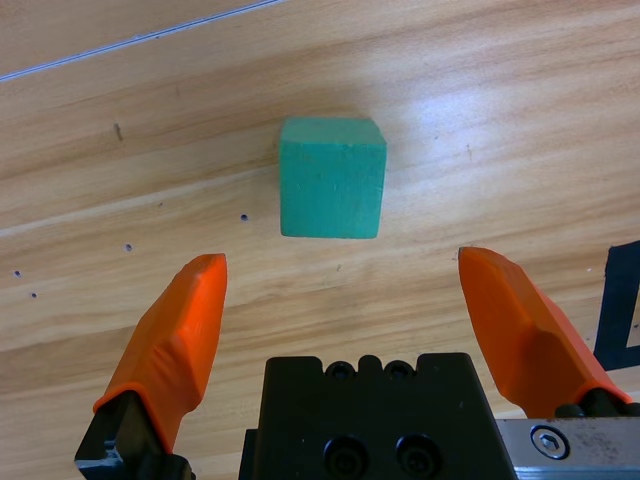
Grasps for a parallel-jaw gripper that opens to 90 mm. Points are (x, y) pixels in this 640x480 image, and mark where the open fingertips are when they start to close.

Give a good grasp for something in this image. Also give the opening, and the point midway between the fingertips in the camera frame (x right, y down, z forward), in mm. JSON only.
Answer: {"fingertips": [[261, 166], [397, 168]], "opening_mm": 62, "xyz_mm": [5, -34, 179]}

